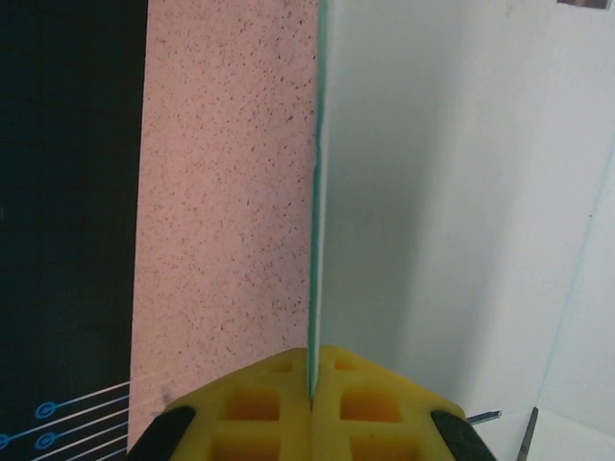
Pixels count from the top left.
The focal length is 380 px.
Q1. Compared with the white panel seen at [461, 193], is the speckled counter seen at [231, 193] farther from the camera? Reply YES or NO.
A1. YES

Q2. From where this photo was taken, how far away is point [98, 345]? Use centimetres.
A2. 40.9 cm

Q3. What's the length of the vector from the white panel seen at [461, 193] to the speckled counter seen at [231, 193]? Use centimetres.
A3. 18.4 cm

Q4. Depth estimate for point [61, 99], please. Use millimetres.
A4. 334 mm

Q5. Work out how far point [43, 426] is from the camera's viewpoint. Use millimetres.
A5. 387 mm

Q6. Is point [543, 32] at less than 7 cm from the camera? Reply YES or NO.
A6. NO

